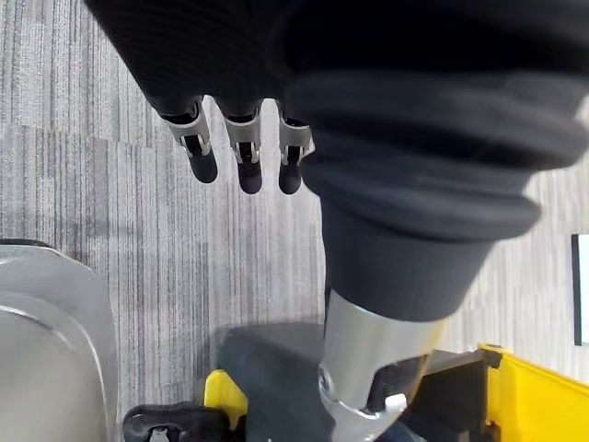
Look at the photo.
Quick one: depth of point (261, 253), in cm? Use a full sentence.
The depth at point (261, 253) is 64.8 cm.

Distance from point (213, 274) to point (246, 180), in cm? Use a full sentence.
The real-world distance between point (246, 180) and point (213, 274) is approximately 44.6 cm.

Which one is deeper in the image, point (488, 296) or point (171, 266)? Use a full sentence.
Out of point (171, 266) and point (488, 296), the one further from the camera is point (488, 296).

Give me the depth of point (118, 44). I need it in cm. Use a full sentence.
In camera coordinates, point (118, 44) has a depth of 6.7 cm.

